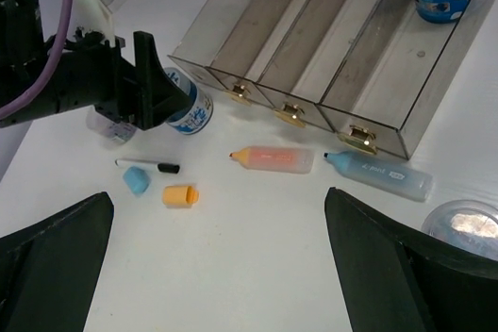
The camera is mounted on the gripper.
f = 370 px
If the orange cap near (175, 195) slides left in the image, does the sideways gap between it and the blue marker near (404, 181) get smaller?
no

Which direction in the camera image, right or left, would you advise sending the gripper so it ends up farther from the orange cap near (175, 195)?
right

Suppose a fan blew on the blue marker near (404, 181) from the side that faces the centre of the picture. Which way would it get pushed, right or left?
right

